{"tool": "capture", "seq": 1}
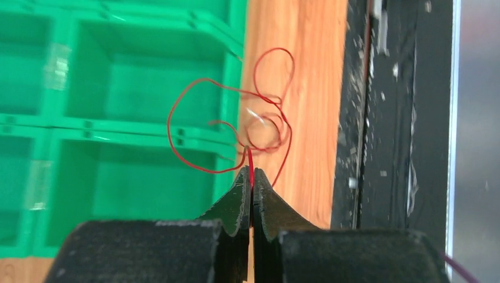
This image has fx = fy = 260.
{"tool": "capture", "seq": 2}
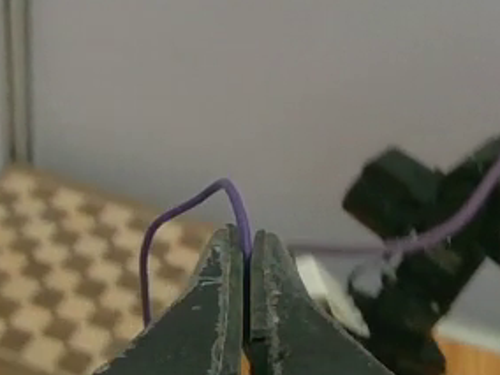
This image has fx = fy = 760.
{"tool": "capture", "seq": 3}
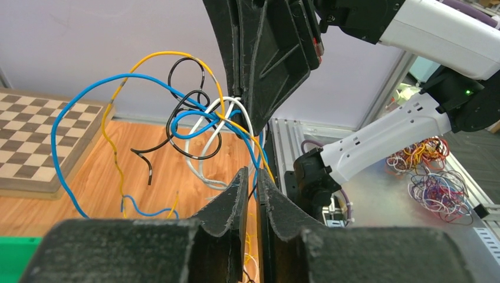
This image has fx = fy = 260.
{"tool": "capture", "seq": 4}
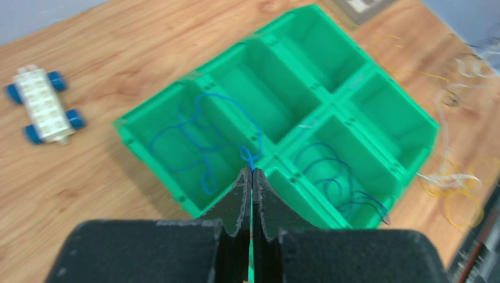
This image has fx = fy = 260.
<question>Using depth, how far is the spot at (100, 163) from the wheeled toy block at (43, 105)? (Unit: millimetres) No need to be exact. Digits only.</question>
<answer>100</answer>
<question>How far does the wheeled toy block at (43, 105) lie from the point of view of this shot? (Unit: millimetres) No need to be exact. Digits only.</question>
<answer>325</answer>
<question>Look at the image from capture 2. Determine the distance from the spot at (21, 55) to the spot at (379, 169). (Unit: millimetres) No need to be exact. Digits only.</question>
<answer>473</answer>
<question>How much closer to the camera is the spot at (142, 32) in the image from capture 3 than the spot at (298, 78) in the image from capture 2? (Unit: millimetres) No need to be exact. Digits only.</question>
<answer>205</answer>
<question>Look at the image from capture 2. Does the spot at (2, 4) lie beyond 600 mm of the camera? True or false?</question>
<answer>true</answer>
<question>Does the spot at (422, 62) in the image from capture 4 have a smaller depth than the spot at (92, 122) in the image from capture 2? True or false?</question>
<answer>true</answer>
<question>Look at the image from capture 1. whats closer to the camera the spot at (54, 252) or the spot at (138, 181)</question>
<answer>spot at (54, 252)</answer>
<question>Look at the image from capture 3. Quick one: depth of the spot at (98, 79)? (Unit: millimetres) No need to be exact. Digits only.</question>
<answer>662</answer>
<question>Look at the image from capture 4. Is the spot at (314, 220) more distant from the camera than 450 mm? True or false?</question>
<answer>false</answer>
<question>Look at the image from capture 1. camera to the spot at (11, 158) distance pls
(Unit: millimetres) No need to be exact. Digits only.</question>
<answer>305</answer>
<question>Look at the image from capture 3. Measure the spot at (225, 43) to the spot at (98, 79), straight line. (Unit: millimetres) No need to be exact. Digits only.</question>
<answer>637</answer>
